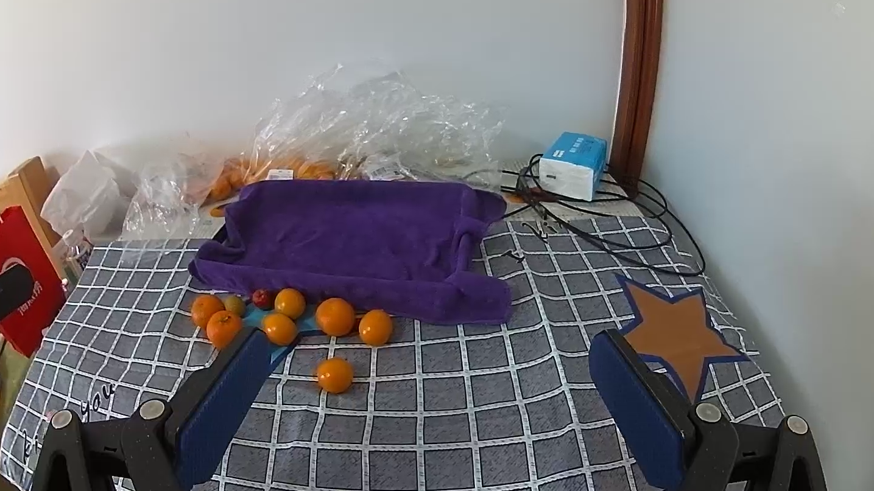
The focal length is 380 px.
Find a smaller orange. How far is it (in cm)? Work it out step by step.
Pixel: (377, 323)
Edge pixels: (375, 309), (375, 346)
Apparent size = 346 - 309 = 37 px
Real size ~ 3.6 cm
Depth = focal length * real size / apparent size = 380 * 3.6 / 37 = 37.0 cm
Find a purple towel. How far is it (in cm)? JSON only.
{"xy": [393, 246], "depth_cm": 46.9}
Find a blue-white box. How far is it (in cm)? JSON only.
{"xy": [569, 169], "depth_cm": 53.6}
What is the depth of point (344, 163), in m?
0.596
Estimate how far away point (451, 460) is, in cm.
24.7
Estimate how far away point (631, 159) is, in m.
0.655
